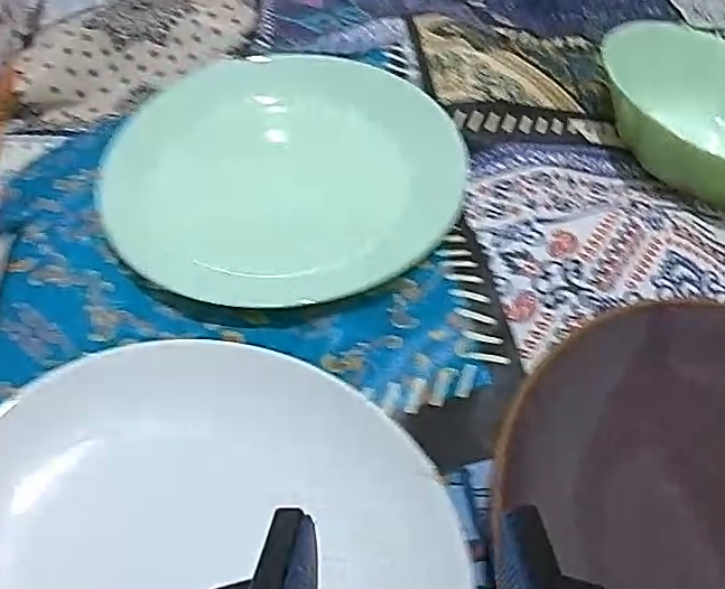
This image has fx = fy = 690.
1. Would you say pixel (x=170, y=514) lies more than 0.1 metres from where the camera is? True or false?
true
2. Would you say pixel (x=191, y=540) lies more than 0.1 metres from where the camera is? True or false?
true
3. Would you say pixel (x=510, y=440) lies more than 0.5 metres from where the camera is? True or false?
false
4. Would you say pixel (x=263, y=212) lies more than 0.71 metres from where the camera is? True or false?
false
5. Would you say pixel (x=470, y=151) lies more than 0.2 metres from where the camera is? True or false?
true
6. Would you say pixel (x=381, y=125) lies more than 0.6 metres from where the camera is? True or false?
false
